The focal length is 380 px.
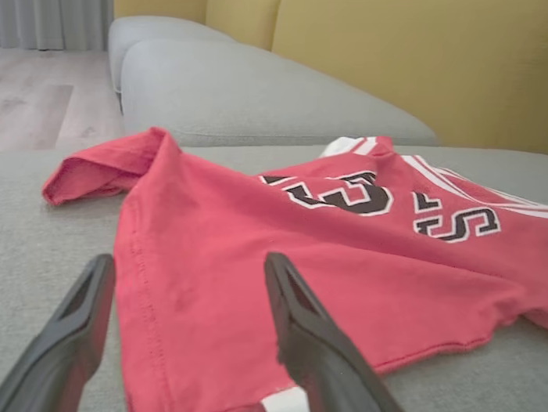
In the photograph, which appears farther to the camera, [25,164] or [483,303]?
[25,164]

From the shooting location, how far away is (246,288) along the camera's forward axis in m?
0.216

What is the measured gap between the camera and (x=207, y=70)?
90.7 cm

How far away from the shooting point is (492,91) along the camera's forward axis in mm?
791

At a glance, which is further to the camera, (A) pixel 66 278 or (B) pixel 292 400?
(A) pixel 66 278

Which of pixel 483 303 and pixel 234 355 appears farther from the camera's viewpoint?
pixel 483 303

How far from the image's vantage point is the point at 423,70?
929 mm

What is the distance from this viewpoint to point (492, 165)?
0.519m

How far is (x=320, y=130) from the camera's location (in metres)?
0.696

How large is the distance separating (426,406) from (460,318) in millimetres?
63

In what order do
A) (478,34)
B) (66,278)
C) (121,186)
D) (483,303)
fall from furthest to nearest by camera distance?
(478,34), (121,186), (483,303), (66,278)

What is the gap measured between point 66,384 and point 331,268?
7.80 inches

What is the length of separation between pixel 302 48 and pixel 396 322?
1356 mm

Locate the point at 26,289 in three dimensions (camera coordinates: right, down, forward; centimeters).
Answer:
(-13.3, 4.5, 18.3)

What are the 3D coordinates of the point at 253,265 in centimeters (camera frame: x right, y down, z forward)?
(-1.3, 3.6, 23.6)

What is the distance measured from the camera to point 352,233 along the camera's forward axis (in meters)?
0.270

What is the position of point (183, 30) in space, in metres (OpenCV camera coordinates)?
(-0.425, -0.827, 1.806)

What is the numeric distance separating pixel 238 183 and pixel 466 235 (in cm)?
16.2

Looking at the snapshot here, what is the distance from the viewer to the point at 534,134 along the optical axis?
0.806m

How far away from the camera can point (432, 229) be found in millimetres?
296

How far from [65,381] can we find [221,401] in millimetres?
106

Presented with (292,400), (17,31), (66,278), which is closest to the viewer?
(292,400)

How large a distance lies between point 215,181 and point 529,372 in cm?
21.5
